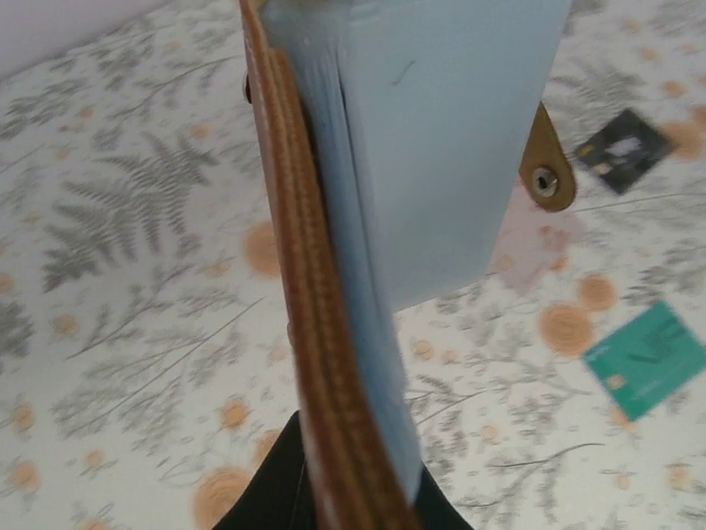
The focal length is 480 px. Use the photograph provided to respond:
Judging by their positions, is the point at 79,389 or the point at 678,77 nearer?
the point at 79,389

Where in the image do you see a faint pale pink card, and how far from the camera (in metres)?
(543, 244), 0.373 metres

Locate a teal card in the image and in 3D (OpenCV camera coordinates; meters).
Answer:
[650,358], at (0.212, 0.066, 0.346)

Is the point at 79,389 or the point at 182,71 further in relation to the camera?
the point at 182,71

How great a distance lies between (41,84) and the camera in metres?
0.39

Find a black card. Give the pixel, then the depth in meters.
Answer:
(626,149), 0.413 meters

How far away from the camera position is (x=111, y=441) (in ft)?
0.97

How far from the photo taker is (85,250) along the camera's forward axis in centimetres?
33.9

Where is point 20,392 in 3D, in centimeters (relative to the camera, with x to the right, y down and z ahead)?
(-21.7, 8.3, 30.0)

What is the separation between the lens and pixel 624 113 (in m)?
0.43

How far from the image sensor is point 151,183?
364 mm

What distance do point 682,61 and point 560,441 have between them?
0.38 meters

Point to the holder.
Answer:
(440, 155)

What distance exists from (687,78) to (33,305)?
58.2cm

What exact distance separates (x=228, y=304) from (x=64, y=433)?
0.13 m

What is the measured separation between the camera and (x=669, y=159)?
0.41 meters

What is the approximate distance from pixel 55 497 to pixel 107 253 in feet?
0.53

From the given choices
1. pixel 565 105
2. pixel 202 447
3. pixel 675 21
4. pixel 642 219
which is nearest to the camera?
pixel 202 447

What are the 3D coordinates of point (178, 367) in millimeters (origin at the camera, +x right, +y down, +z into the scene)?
(-118, 68, 315)

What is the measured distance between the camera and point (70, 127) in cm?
37.5

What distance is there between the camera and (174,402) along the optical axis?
307 mm
